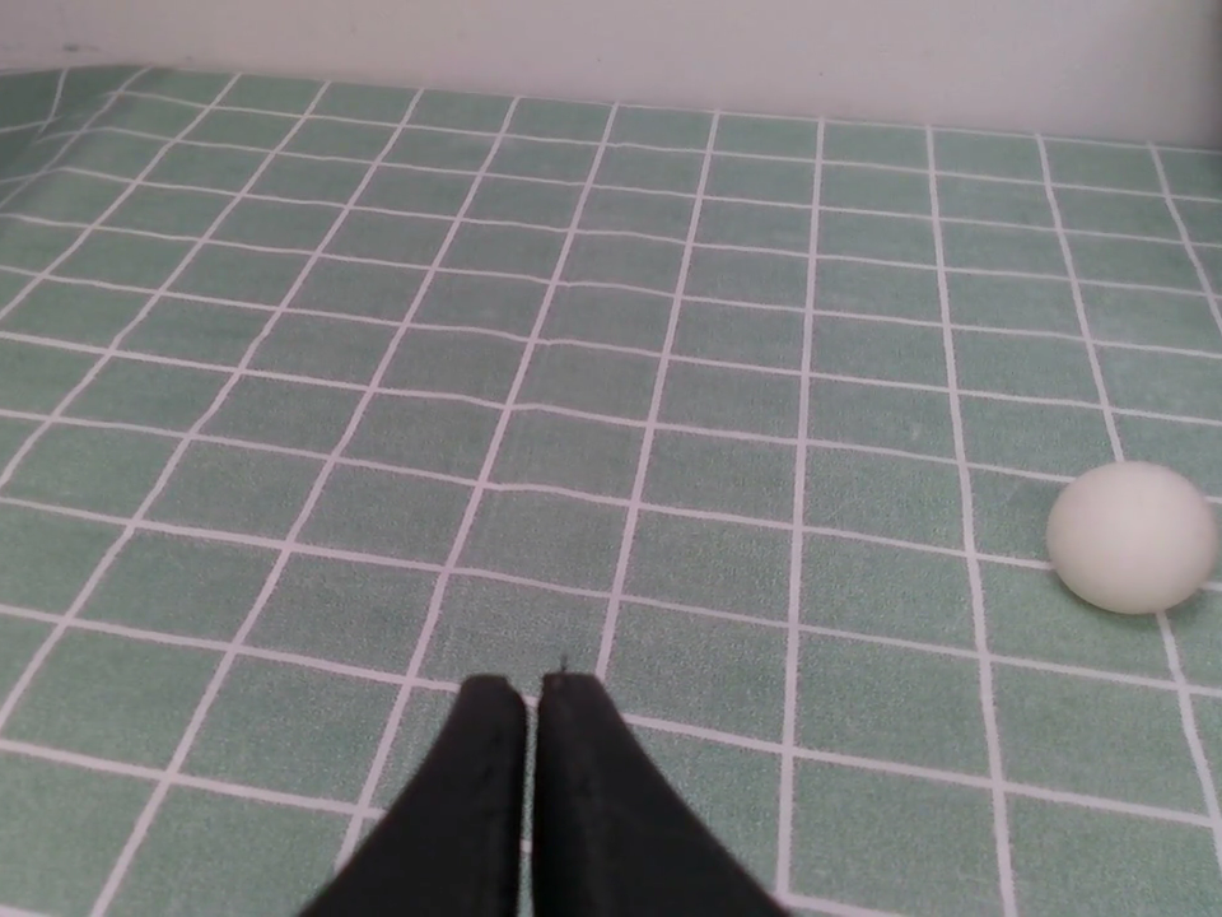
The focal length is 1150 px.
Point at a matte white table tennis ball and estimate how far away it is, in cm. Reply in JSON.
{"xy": [1132, 536], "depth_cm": 28.1}
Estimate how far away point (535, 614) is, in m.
0.296
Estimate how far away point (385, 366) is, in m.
0.373
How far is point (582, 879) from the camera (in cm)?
7.9
